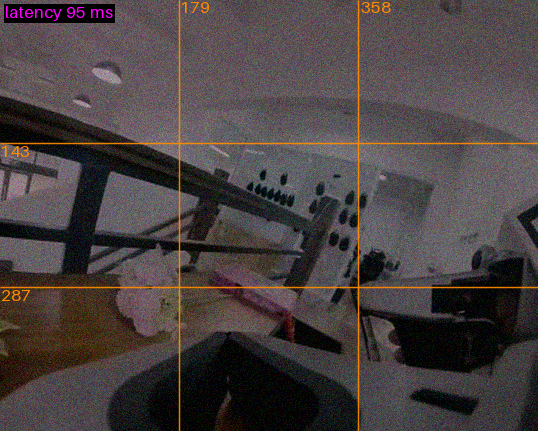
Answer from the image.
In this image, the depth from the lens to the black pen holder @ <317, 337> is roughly 0.25 m.
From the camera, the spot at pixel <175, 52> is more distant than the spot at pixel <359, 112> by 1.33 m.
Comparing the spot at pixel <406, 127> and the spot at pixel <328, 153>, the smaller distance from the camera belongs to the spot at pixel <406, 127>.
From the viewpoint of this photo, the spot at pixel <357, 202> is 3.58 m away.
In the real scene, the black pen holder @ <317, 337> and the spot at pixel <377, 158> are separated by 3.93 m, point to point.
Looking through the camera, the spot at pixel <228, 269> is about 0.60 m away.
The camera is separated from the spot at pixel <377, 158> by 3.53 m.
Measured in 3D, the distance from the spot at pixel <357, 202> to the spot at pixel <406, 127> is 1.51 m.
